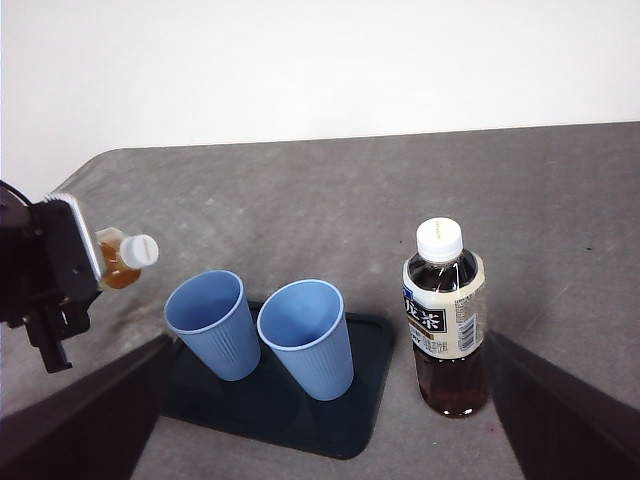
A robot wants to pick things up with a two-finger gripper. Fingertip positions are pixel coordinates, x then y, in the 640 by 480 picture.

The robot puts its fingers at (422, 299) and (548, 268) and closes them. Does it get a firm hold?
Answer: No

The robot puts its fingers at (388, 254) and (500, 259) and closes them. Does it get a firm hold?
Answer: Yes

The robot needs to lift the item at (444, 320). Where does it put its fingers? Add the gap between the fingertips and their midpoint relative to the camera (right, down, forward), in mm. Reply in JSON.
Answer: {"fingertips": [[384, 277], [505, 254]], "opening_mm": 87, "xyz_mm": [84, 20, 327]}

